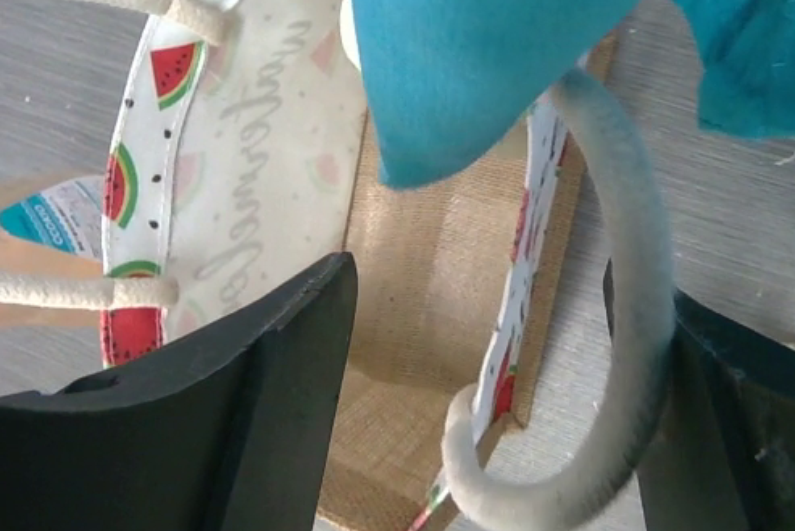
### Left of the end effector or right of it, where's the canvas bag at pixel (458, 257)?
Left.

### How far to go forward till I'm level with the canvas bag at pixel (458, 257)?
0.117 meters.

